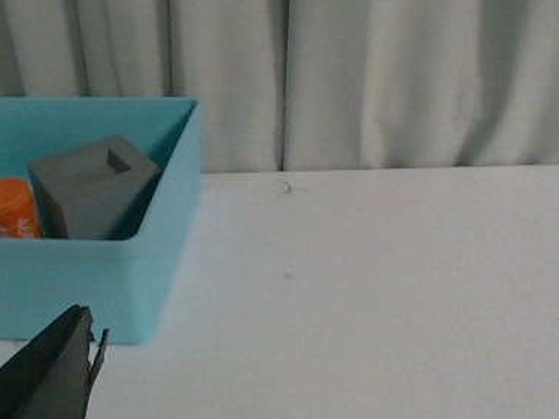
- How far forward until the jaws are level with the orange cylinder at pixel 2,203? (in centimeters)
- About 30.8 cm
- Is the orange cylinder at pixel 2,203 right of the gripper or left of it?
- Left
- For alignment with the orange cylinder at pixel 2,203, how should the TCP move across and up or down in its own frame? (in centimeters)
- Left 20.8 cm, down 17.6 cm
